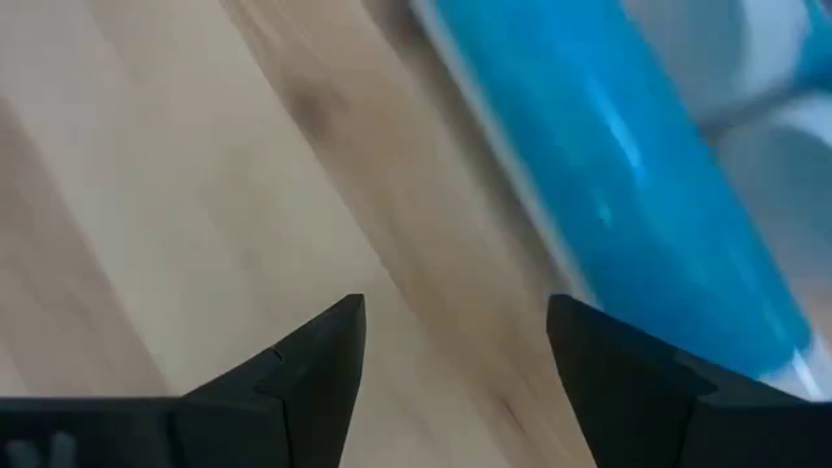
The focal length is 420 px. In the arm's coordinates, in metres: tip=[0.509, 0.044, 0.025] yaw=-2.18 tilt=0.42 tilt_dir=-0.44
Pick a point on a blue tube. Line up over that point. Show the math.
Blue tube: pixel (628, 182)
Where the gripper would land: (457, 296)
Error right in the picture ≈ 0.038 m
Error up in the picture ≈ 0.030 m
Picture right, in the arm's axes = (cos(yaw), sin(yaw)) = (cos(-2.18), sin(-2.18)) = (-0.572, -0.820)
Picture up, in the arm's axes = (-sin(yaw), cos(yaw)) = (0.820, -0.572)
Move = error right * picture right + error up * picture up = 0.038 * (-0.572, -0.820) + 0.030 * (0.820, -0.572) = (0.003, -0.048) m
New position = tip + move = (0.509, 0.044) + (0.003, -0.048) = (0.512, -0.004) m
Distance to move = sqrt(0.003^2 + (-0.048)^2) = 0.048 m
Lined up already (within 0.02 m)? 0.048 >= 0.02, so no
